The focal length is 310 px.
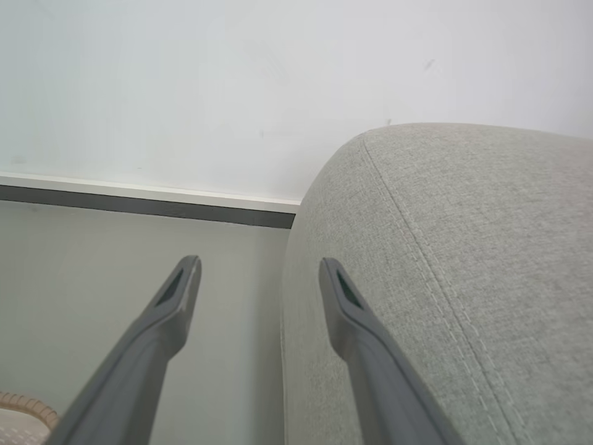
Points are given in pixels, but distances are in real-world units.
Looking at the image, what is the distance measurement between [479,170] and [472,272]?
0.280 feet

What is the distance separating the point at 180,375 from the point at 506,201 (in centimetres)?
39.9

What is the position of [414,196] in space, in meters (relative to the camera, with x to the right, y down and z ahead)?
(0.072, -0.016, 0.197)

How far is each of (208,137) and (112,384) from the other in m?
0.516

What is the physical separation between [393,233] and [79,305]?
0.476m

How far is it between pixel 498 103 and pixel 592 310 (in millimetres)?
500

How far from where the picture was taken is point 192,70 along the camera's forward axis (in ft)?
1.515

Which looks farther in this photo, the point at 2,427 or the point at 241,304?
the point at 241,304

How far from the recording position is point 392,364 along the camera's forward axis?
7.0cm

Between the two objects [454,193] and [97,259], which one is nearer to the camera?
[454,193]

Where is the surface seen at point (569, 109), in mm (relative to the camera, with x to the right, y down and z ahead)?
(443, -184, 529)

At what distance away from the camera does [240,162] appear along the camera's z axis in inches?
22.03

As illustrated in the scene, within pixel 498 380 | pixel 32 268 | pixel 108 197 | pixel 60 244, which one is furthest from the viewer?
pixel 108 197

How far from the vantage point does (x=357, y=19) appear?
44.0 cm

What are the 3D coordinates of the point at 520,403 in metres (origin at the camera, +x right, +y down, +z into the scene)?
(0.077, 0.062, 0.104)

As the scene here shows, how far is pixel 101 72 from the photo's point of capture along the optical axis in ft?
1.480

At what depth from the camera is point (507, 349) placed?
11.8 centimetres

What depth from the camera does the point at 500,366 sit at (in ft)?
0.376

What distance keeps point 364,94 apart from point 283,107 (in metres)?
0.129

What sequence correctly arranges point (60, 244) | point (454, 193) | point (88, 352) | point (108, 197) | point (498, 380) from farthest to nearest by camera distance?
1. point (108, 197)
2. point (60, 244)
3. point (88, 352)
4. point (454, 193)
5. point (498, 380)

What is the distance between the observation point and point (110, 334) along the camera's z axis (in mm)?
401

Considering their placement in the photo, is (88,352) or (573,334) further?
(88,352)

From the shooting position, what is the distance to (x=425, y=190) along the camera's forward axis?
0.198 m
